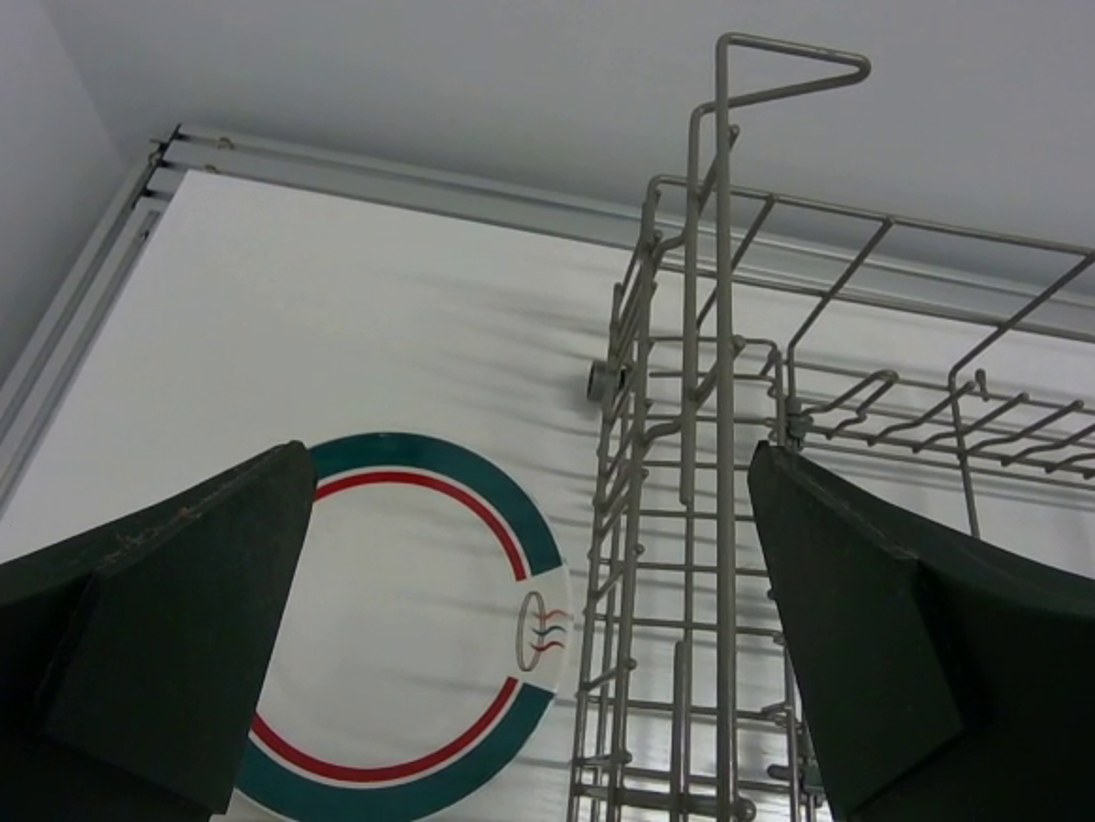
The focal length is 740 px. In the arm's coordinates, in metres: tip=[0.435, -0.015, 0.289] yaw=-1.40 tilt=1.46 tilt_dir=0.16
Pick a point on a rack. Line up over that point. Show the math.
Rack: pixel (717, 369)
Going straight down, the gripper lands at: (471, 702)
Error right in the picture ≈ 0.067 m
Error up in the picture ≈ 0.066 m
Picture right, in the arm's axes = (cos(yaw), sin(yaw)) = (cos(-1.40), sin(-1.40)) = (0.170, -0.985)
Picture up, in the arm's axes = (-sin(yaw), cos(yaw)) = (0.985, 0.170)
Move = error right · picture right + error up · picture up = 0.067 · (0.170, -0.985) + 0.066 · (0.985, 0.170) = (0.076, -0.055) m
New position = tip + move = (0.435, -0.015) + (0.076, -0.055) = (0.511, -0.070) m
Length of the move = √(0.076² + (-0.055)²) = 0.094 m
Lined up before the move (within 0.02 m)? 0.094 ≥ 0.02, so no
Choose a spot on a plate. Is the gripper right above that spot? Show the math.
Plate: pixel (416, 666)
Going straight down, the gripper lands at: (471, 702)
Error right in the picture ≈ -0.030 m
Error up in the picture ≈ 0.016 m
Picture right, in the arm's axes = (cos(yaw), sin(yaw)) = (cos(-1.40), sin(-1.40)) = (0.170, -0.985)
Picture up, in the arm's axes = (-sin(yaw), cos(yaw)) = (0.985, 0.170)
Move = error right · picture right + error up · picture up = -0.030 · (0.170, -0.985) + 0.016 · (0.985, 0.170) = (0.011, 0.032) m
New position = tip + move = (0.435, -0.015) + (0.011, 0.032) = (0.446, 0.017) m
Length of the move = √(0.011² + 0.032²) = 0.034 m
Lined up (within 0.02 m)? 0.034 ≥ 0.02, so no
